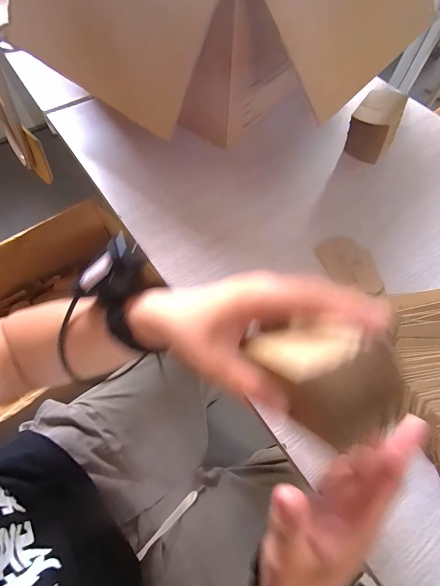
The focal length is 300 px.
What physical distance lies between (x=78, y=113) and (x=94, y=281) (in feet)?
1.478

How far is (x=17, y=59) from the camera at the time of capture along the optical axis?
63.2 centimetres

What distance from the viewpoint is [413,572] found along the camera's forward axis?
266mm

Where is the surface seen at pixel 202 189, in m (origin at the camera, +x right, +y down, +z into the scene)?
(-0.026, -0.159, 0.460)

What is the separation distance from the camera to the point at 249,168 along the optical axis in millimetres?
483

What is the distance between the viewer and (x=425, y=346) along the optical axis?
1.091ft

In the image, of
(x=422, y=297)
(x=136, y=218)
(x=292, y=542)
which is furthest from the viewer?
(x=136, y=218)

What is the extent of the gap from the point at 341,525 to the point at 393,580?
0.142m

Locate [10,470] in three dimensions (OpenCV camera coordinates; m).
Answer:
(-0.285, 0.242, 0.407)

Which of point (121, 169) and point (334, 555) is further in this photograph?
point (121, 169)

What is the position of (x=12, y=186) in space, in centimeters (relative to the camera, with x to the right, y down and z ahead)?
(-115.2, -59.2, 165.8)

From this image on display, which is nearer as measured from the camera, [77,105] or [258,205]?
[258,205]

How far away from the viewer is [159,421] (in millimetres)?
502

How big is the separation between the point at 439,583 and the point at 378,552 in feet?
0.167

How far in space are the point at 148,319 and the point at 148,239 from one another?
0.669 ft

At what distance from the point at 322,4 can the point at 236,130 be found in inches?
8.22

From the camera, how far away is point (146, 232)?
16.77 inches

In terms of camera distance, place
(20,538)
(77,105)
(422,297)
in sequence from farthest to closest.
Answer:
(77,105), (422,297), (20,538)

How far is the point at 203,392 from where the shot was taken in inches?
21.28

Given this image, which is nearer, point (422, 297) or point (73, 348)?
point (73, 348)

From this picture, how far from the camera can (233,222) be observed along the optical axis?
44.1 centimetres

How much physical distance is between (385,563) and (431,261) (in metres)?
0.353

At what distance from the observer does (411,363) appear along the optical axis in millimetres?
324
